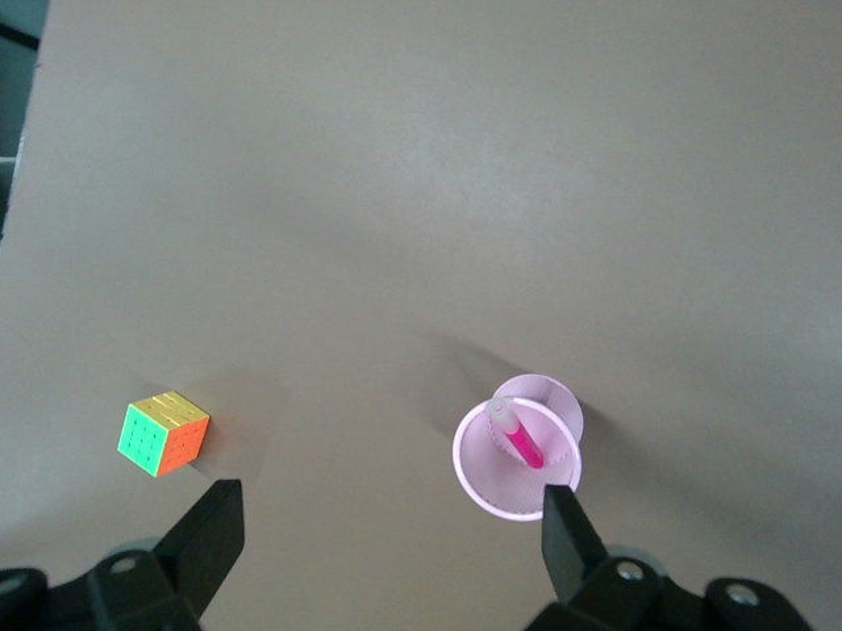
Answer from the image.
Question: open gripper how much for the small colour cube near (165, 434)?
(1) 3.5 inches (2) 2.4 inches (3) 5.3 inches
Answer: (1)

